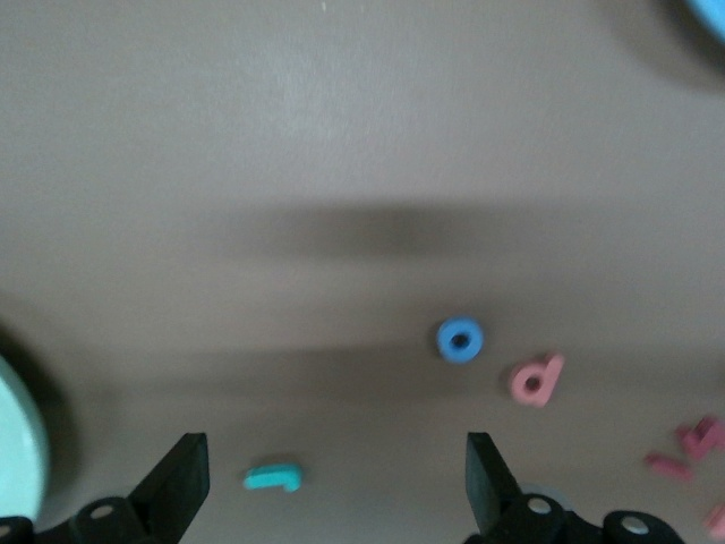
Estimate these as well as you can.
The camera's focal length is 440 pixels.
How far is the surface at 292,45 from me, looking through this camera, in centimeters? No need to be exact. Roughly 22 centimeters.
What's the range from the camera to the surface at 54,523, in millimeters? 281 millimeters, roughly.
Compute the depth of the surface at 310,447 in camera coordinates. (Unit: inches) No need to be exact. I'd say 11 inches.
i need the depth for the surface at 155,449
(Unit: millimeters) It's 273 millimeters away.
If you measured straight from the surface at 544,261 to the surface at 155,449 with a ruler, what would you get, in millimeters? roughly 261 millimeters
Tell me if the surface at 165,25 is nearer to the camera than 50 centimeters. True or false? True.
